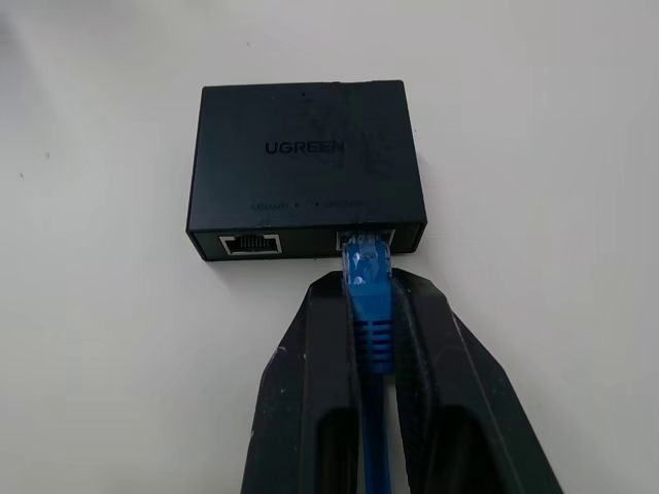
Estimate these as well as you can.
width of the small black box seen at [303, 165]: 5.7 centimetres
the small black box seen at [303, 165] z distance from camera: 10.3 centimetres
